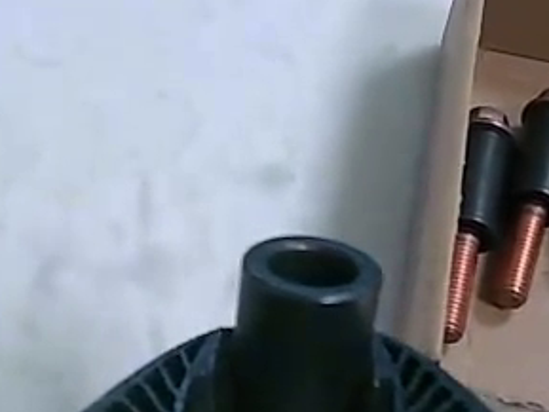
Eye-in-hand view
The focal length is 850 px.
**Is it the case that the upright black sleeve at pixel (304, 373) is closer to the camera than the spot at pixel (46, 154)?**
yes

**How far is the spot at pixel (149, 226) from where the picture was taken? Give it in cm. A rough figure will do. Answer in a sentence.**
The z-distance from the camera to the spot at pixel (149, 226) is 24 cm.

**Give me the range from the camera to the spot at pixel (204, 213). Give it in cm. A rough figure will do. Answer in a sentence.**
The z-distance from the camera to the spot at pixel (204, 213) is 25 cm.

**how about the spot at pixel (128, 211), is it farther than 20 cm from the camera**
yes

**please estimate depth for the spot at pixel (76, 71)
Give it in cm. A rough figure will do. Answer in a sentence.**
The spot at pixel (76, 71) has a depth from the camera of 28 cm.

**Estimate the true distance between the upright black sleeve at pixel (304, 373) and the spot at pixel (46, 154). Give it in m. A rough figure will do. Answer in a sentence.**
The estimated distance from the spot at pixel (46, 154) to the upright black sleeve at pixel (304, 373) is 0.16 m.

